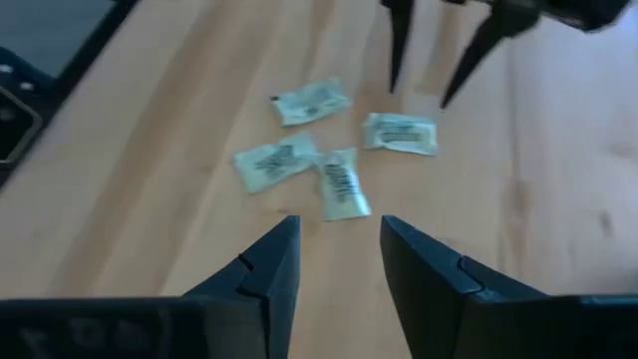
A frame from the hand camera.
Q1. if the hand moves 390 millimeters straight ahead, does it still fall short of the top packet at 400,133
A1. No

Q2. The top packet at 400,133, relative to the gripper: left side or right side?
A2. Right.

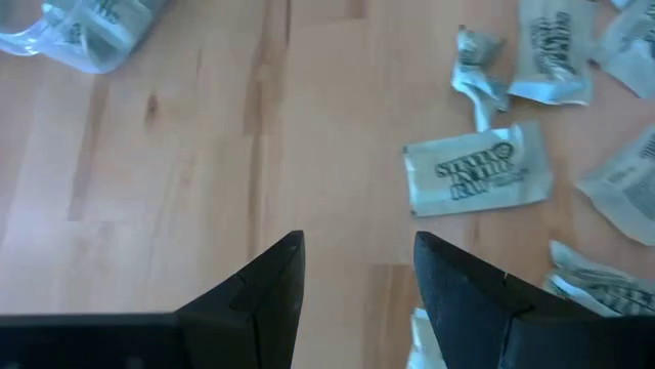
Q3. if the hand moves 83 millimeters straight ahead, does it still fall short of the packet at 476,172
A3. No

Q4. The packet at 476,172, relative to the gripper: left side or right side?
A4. Right.

